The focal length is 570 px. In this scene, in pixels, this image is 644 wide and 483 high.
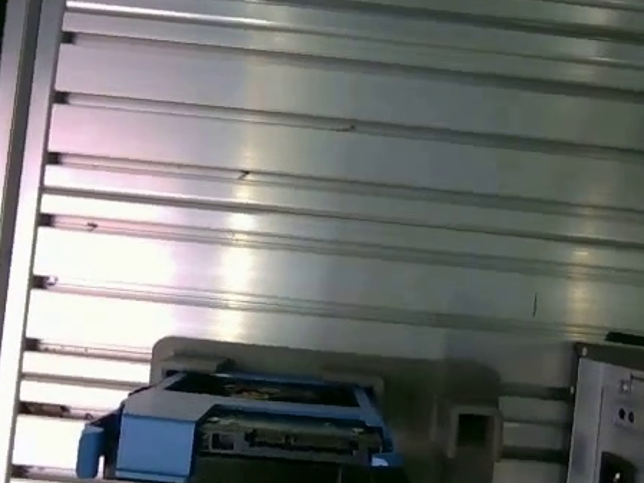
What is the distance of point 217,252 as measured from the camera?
0.366 m

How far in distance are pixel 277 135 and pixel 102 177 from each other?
116 mm

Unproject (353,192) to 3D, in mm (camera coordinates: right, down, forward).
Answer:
(21, -31, 373)

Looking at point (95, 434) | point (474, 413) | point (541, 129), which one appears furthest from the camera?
point (541, 129)

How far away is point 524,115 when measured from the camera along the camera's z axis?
37.5cm

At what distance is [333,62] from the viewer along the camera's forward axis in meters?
0.380

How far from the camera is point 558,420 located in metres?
0.356

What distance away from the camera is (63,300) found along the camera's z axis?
362 millimetres

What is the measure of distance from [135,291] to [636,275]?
1.063 ft

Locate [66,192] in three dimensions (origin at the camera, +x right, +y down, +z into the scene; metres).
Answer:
(-0.164, -0.031, 0.370)

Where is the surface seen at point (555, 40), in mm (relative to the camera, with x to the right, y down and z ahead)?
(155, -133, 380)

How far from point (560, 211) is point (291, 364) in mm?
201

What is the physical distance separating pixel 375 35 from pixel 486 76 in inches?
3.10

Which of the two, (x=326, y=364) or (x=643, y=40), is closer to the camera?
(x=326, y=364)

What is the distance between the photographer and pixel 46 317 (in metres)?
0.361

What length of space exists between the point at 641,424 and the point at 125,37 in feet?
1.277

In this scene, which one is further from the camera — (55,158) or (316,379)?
(55,158)

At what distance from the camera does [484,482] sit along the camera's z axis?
1.136 ft

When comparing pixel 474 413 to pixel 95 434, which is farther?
pixel 474 413

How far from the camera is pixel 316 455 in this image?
202mm

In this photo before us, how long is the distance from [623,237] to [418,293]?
0.140 meters

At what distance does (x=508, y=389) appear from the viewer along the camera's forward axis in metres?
0.359

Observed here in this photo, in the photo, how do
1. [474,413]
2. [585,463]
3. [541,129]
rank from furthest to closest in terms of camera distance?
[541,129]
[585,463]
[474,413]
